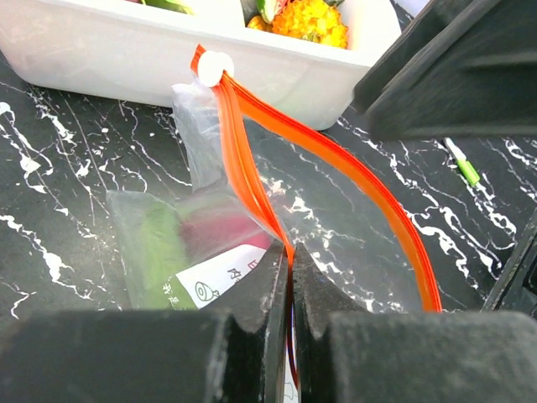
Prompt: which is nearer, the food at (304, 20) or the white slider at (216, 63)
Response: the white slider

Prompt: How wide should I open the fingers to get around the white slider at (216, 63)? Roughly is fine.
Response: 16 mm

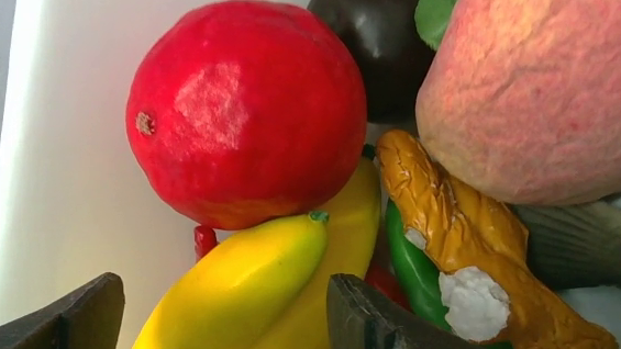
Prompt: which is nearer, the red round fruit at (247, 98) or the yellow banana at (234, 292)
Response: the red round fruit

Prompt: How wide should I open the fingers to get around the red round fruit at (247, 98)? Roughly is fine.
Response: 69 mm

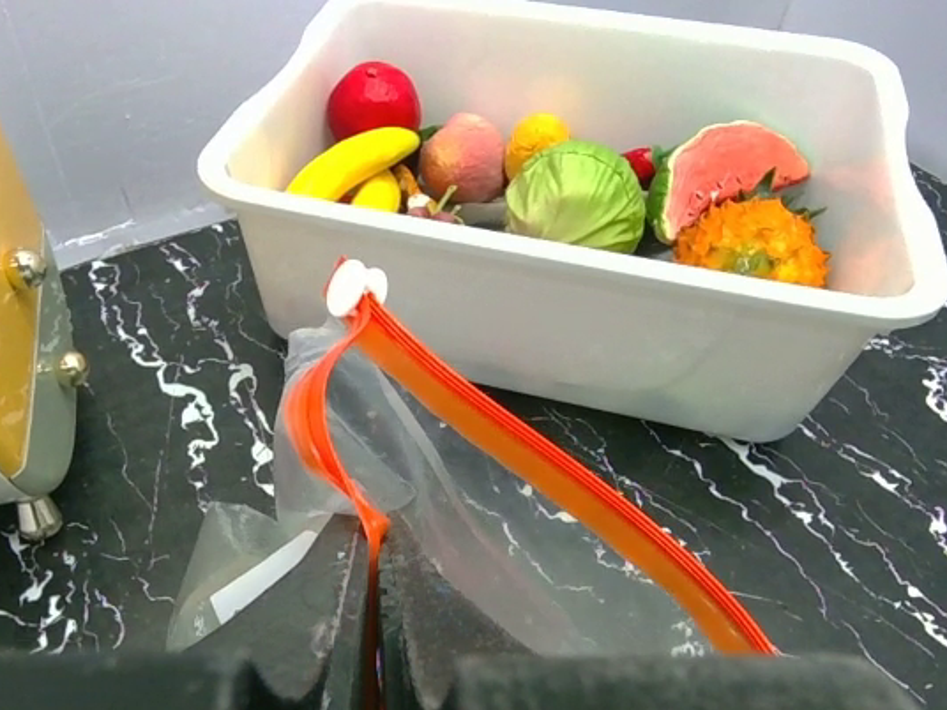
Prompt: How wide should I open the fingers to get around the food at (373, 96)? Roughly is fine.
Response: 70 mm

